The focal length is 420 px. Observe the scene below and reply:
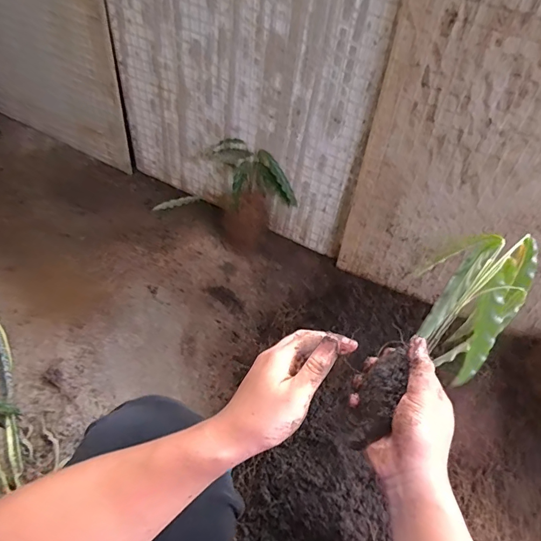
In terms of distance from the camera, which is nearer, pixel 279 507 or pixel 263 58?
pixel 279 507

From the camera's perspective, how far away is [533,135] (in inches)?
24.56

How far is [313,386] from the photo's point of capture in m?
0.308

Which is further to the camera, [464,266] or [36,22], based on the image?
[36,22]

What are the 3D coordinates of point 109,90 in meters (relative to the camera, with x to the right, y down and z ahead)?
(-0.359, -0.405, 1.003)

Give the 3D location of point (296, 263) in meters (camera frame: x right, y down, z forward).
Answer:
(0.064, -0.013, 0.966)

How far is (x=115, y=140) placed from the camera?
1114mm

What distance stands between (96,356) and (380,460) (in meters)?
0.712

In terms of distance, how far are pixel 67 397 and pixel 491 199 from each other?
34.72 inches

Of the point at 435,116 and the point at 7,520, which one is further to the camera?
the point at 435,116

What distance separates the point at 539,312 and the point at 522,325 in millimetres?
51

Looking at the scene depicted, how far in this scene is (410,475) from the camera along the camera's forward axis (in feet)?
0.973

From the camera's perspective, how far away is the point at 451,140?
686 millimetres

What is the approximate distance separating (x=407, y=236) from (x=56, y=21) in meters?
0.894

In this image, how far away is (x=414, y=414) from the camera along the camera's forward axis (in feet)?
1.010

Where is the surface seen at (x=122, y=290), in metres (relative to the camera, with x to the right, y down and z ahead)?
(-0.331, 0.048, 0.970)

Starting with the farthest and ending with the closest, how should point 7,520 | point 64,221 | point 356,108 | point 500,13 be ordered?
point 64,221 → point 356,108 → point 500,13 → point 7,520

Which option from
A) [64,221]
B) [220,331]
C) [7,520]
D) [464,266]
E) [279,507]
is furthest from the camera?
[64,221]

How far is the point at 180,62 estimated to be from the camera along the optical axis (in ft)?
2.909

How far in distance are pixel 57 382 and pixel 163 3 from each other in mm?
753

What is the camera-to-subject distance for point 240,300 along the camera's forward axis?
3.137 ft

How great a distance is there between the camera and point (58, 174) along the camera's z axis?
3.698 ft

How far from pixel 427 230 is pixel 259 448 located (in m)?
0.642
